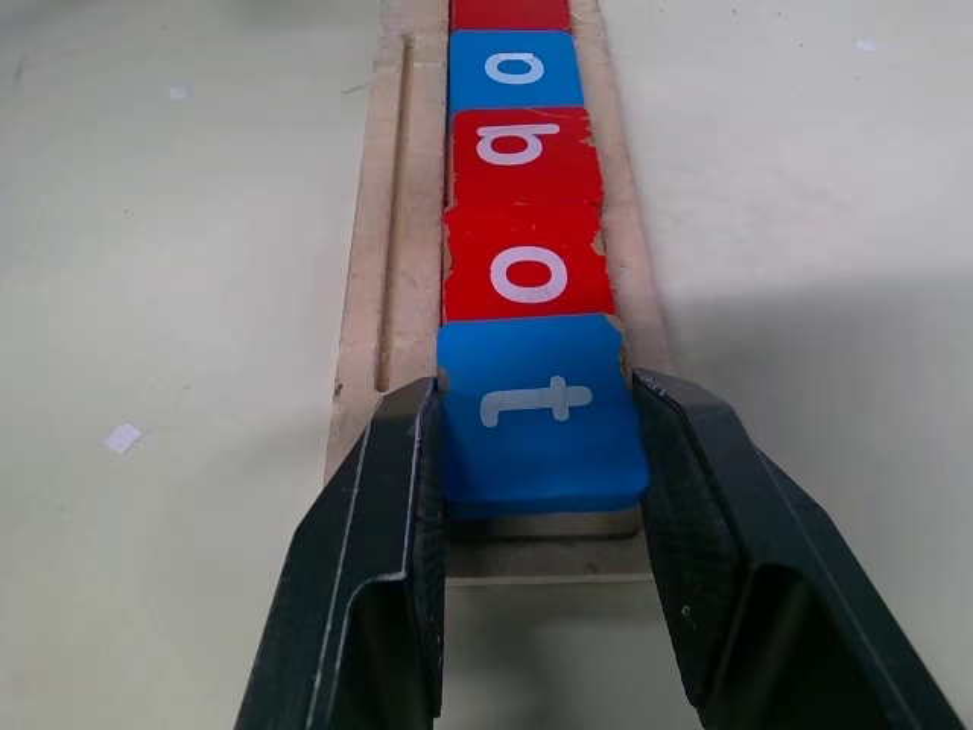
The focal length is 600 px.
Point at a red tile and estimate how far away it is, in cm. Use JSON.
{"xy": [525, 259], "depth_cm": 10.9}
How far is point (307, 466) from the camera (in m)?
0.104
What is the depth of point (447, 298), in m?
0.107
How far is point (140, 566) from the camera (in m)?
0.096
